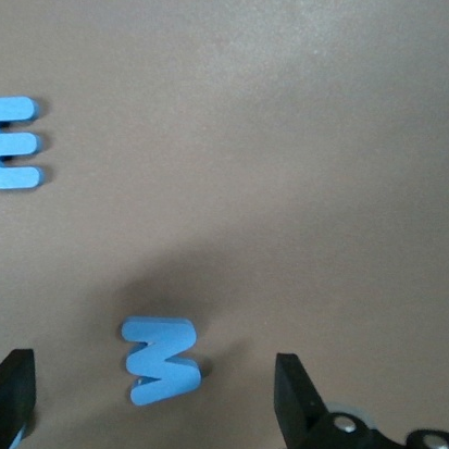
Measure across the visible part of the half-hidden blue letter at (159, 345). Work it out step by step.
Physical size ≈ 3.6 cm
Opposite edges: (156, 316), (167, 398)
Apparent size = √((167 − 156)² + (398 − 316)²) = 83 px
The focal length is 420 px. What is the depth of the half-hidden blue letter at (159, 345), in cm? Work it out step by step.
Depth = focal length × physical size / apparent size = 420 × 3.6 / 83 = 18.2 cm
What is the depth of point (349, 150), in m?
0.18
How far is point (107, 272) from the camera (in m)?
0.18
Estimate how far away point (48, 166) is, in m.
0.18
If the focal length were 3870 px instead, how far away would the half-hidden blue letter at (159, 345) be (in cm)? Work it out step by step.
Depth = focal length × physical size / apparent size = 3870 × 3.6 / 83 = 167.9 cm
